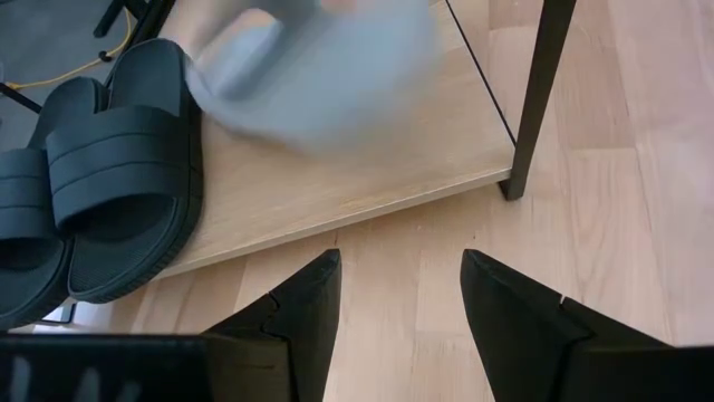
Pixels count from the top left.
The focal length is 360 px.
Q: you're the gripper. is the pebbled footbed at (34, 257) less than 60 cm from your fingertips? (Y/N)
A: Y.
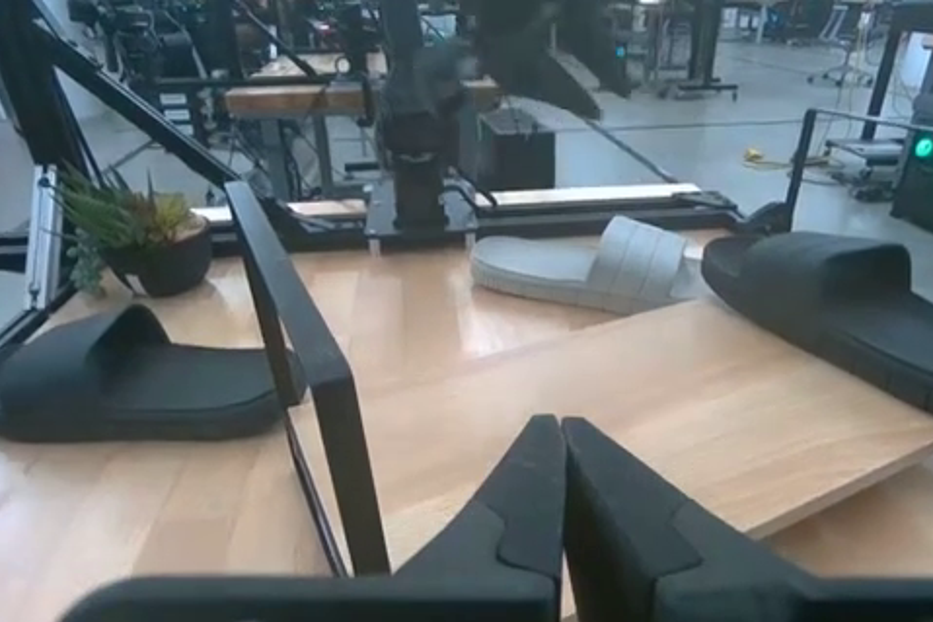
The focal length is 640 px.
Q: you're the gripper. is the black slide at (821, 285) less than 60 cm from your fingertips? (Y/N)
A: Y.
